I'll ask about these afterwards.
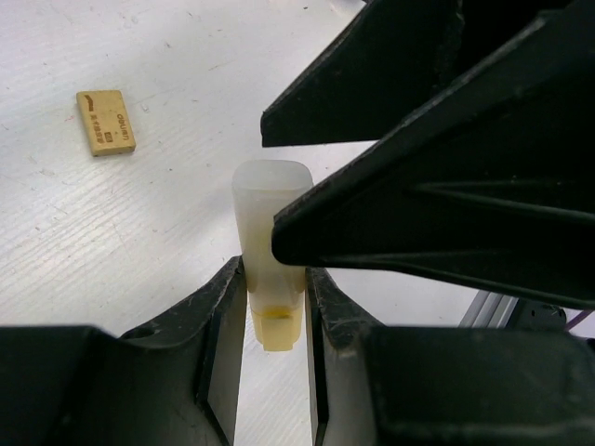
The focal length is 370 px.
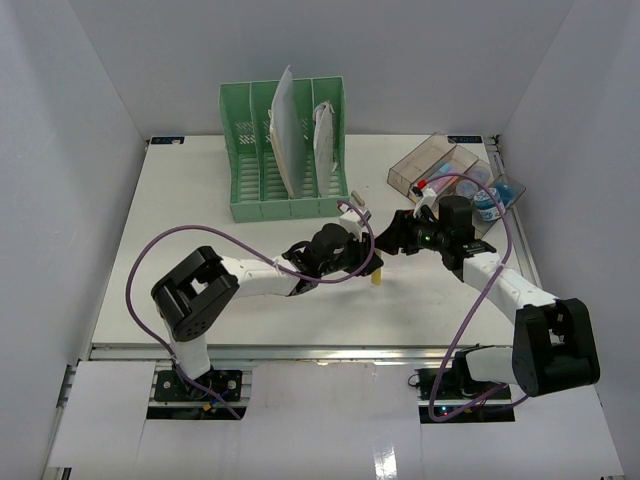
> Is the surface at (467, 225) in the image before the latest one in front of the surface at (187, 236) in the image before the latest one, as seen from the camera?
yes
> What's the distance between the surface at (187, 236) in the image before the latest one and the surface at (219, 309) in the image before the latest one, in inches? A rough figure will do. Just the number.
5
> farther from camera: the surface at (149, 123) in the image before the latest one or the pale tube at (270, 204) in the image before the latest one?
surface at (149, 123) in the image before the latest one
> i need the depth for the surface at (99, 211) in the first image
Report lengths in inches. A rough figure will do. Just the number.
8
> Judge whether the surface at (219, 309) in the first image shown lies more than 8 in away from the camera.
no
